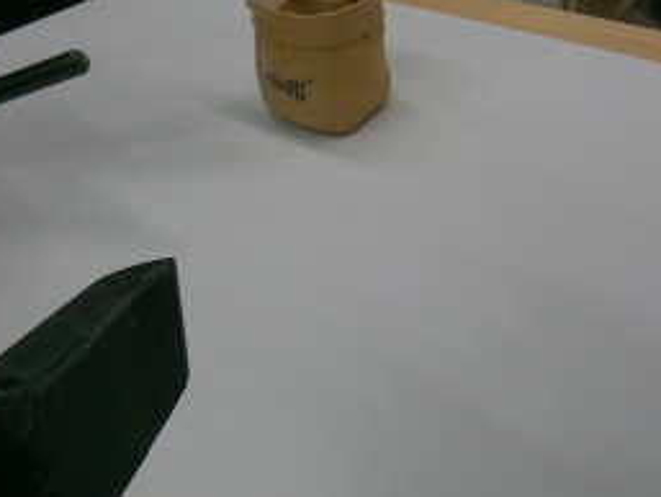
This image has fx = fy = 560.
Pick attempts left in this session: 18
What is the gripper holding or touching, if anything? The gripper doesn't appear to be holding or touching anything.
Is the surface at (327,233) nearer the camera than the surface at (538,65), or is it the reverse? the surface at (327,233)
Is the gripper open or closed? The gripper looks open, with a clear gap between its two dark parts.
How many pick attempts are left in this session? 18 pick attempts
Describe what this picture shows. A tan, bag-shaped container with dark markings on its side stands on a white surface, with dark gripper parts at the left and a strip of light wood at the top right.
